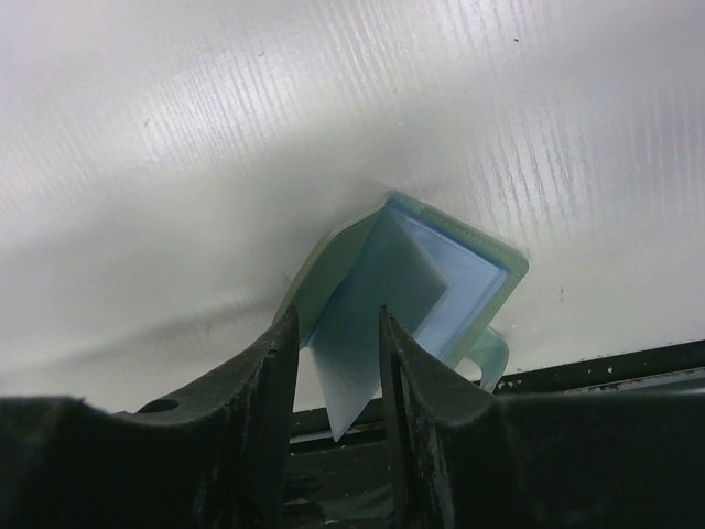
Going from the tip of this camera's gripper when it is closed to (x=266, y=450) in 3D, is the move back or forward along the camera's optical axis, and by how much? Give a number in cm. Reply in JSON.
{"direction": "back", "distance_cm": 5.2}

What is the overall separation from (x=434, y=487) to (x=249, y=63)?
0.633ft

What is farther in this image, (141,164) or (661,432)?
(141,164)

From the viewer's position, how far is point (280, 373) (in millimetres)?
114

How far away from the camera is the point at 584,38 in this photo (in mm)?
174

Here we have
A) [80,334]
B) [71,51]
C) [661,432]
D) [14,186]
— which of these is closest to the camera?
[661,432]

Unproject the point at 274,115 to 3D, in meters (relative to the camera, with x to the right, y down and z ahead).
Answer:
(-0.038, -0.071, 0.202)

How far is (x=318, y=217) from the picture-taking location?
0.717ft

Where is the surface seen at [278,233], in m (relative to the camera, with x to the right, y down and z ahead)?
(-0.040, -0.018, 0.225)

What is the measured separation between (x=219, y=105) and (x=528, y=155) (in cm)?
14.5

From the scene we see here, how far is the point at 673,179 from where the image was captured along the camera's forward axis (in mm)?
189

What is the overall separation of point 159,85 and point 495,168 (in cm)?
16.3

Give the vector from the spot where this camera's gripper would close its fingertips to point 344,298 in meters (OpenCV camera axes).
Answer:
(0.001, -0.005, 0.057)

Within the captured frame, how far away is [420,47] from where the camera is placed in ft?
0.60

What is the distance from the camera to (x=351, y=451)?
0.908 ft

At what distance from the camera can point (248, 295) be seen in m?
0.24

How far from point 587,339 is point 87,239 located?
0.28 metres

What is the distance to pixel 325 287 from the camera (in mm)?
206

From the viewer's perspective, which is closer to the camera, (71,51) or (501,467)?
(501,467)

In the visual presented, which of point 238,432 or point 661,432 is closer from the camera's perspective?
point 661,432

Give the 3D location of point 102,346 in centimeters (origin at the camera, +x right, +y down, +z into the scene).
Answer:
(-16.0, 5.0, 27.1)

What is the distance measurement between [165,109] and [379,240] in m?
0.12

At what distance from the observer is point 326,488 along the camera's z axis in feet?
0.96

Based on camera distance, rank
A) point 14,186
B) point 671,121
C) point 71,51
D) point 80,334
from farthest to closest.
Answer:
point 80,334 → point 14,186 → point 71,51 → point 671,121

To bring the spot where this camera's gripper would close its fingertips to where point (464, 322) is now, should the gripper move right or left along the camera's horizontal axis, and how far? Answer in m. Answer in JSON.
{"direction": "right", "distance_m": 0.063}

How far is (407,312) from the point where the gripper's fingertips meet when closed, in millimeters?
45
